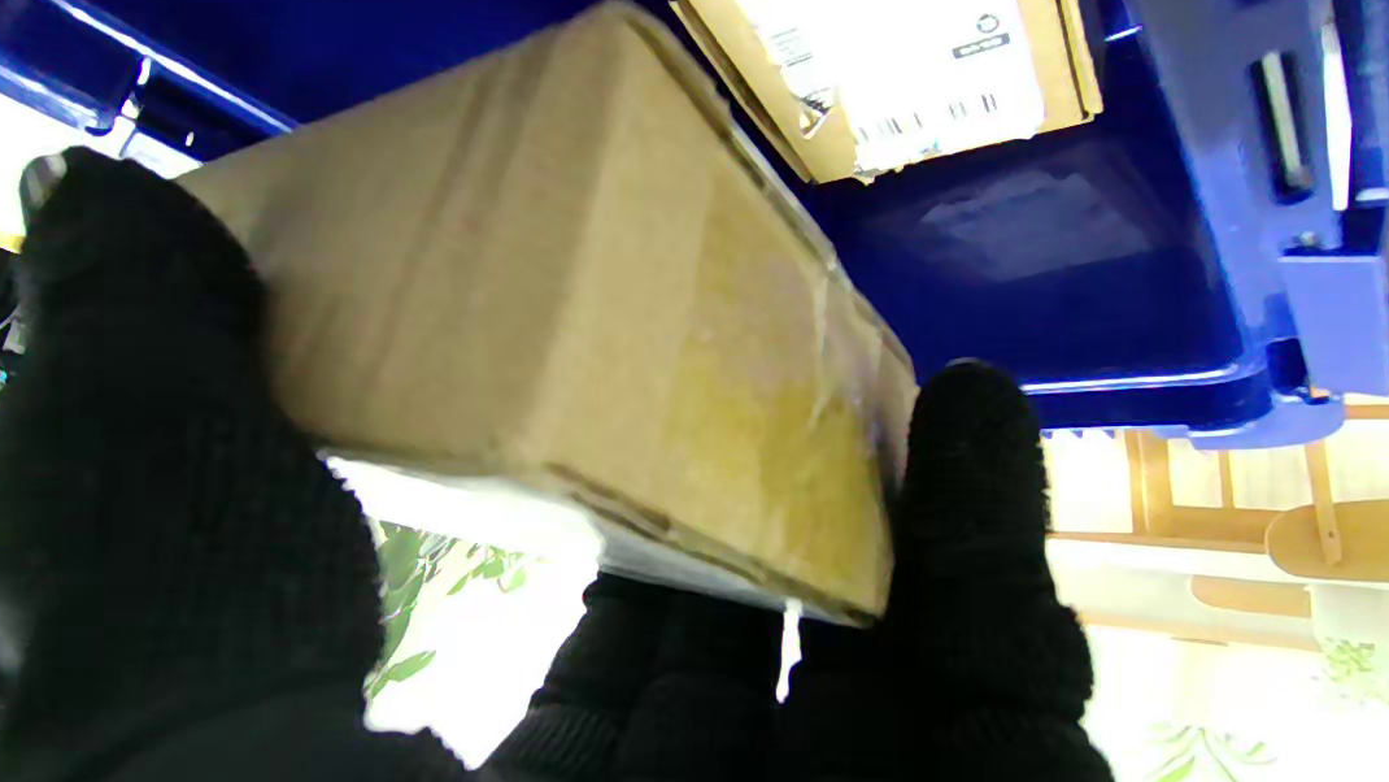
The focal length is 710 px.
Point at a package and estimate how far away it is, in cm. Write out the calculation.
Location: (884, 27)
Edge pixels: (704, 51), (1088, 51)
Apparent size = 1088 - 704 = 384 px
Actual size ≈ 12.1 cm
Distance from the camera = focal length * actual size / apparent size = 710 * 12.1 / 384 = 22.4 cm
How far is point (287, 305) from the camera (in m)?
0.08
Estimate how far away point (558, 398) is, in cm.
5.9
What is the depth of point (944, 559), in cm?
10.5
